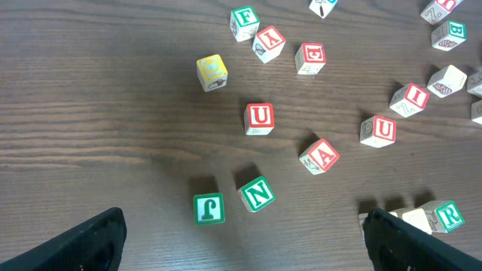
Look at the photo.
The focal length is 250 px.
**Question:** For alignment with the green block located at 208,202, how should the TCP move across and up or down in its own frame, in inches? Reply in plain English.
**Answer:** Aligning the claw with the green block located at 208,202 in the gripper's frame takes 1.4 inches left and 4.0 inches down.

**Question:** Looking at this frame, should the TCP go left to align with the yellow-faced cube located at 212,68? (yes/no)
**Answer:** Yes

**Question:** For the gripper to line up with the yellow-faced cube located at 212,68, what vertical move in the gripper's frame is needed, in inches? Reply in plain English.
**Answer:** Around 0.6 inches up, I think.

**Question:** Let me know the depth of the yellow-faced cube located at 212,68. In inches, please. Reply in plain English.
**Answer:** Close to 11.7 inches.

